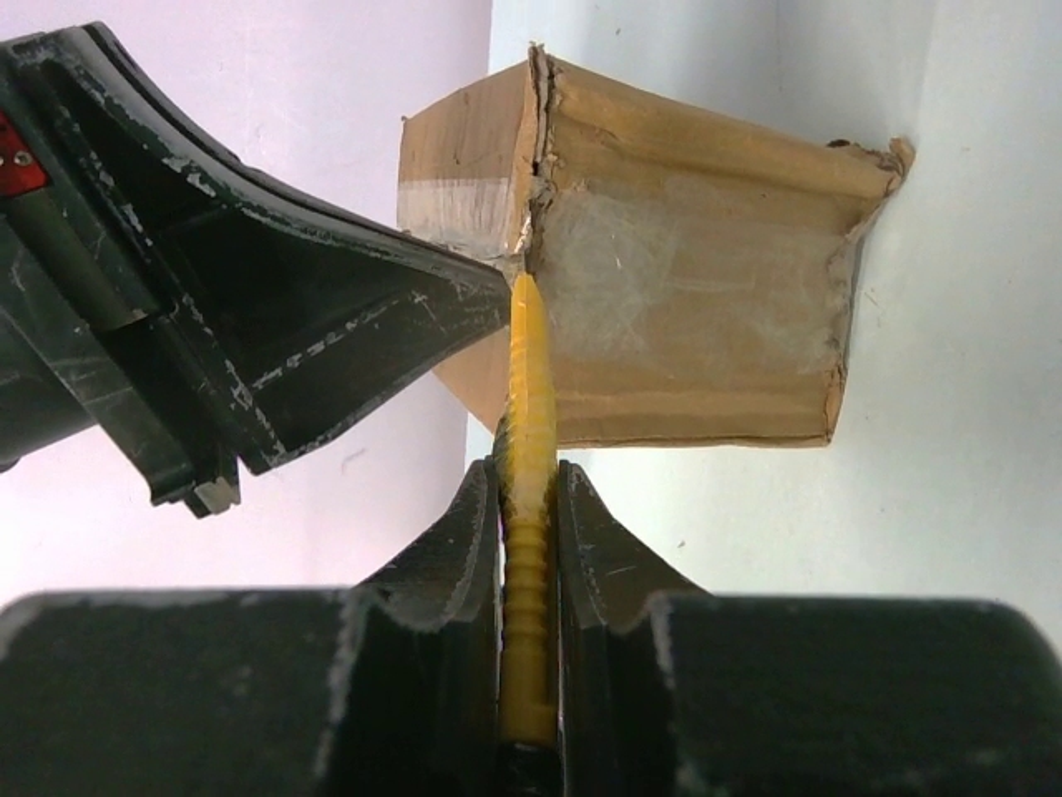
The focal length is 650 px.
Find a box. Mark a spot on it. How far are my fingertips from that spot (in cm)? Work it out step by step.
Where the fingertips would meet: pixel (537, 455), depth ≈ 14.9 cm
Box: pixel (687, 236), depth ≈ 22.5 cm
Ahead = object depth - fingertip depth = 22.5 - 14.9 = 7.6 cm
Right of the fingertips ≈ 5.1 cm
Down from the fingertips ≈ -6.6 cm
Straight-line distance = sqrt(ahead^2 + right^2 + down^2) = sqrt(7.6^2 + 5.1^2 + (-6.6)^2) = 11.3 cm
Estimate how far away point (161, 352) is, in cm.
15.3
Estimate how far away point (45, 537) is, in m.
0.678
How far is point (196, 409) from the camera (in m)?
0.162
